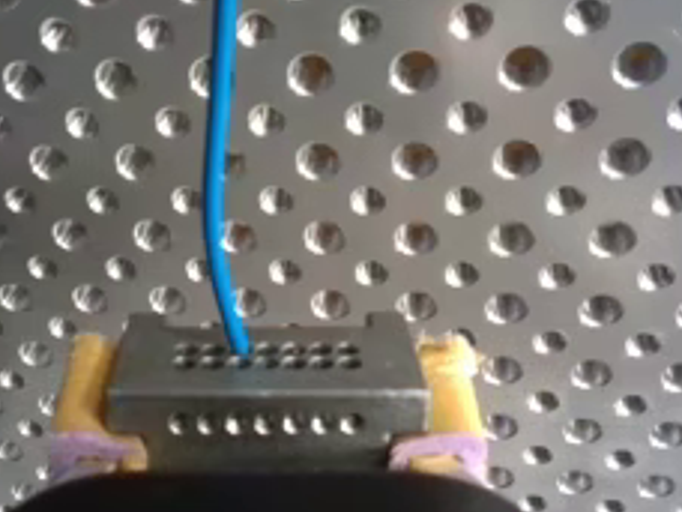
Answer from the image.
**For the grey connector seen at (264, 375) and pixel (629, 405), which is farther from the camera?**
pixel (629, 405)

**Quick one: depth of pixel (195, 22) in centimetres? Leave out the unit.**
17.1

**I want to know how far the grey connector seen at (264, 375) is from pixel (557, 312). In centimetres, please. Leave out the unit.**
11.2

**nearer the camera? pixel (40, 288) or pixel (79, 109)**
pixel (79, 109)

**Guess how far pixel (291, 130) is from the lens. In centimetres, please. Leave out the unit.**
18.4

